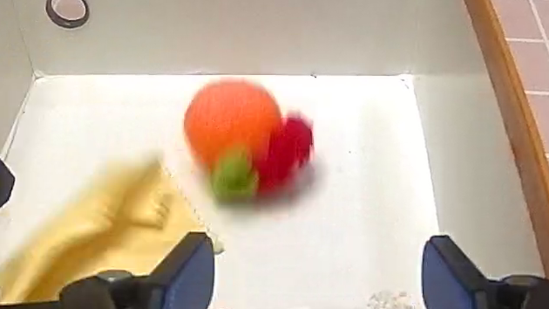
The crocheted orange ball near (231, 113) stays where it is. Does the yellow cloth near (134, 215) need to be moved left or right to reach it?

Right.

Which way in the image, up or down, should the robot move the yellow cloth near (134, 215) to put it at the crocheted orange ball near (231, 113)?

Up.

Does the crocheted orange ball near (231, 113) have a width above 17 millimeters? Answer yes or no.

Yes.

